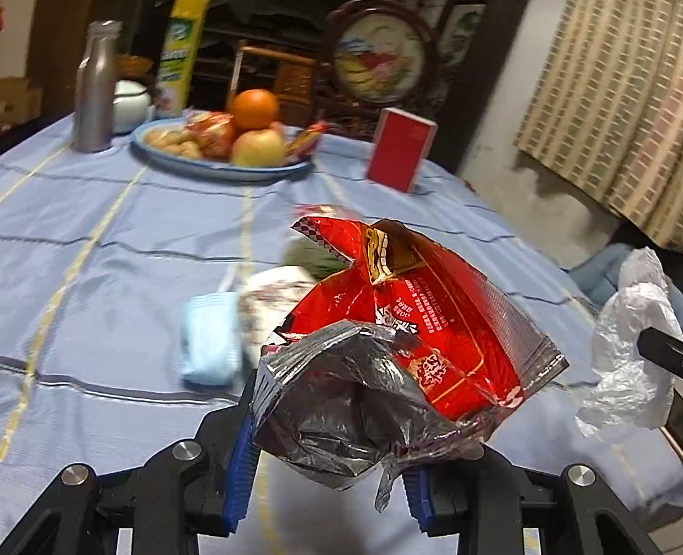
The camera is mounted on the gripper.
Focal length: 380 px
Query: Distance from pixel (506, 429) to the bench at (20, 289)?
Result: 39.5 centimeters
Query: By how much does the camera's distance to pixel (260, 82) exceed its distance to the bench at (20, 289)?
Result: 284.8 centimeters
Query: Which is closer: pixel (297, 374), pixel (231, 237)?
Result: Pixel (297, 374)
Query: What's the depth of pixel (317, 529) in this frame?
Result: 16.0 centimeters
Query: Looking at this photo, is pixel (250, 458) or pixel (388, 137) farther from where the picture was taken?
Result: Pixel (388, 137)
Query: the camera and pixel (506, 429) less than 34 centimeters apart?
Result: Yes
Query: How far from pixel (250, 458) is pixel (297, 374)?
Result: 2.6 centimeters
